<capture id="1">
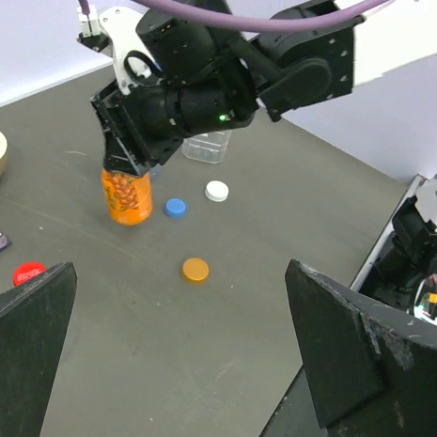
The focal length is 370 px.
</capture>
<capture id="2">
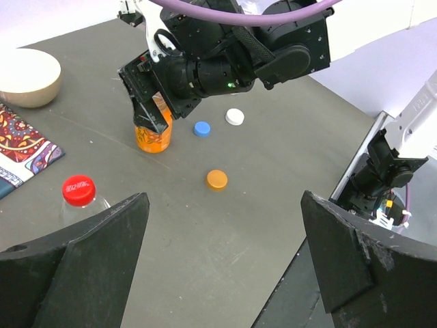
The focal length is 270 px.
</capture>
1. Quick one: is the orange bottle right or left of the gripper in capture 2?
Left
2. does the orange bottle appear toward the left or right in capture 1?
Left
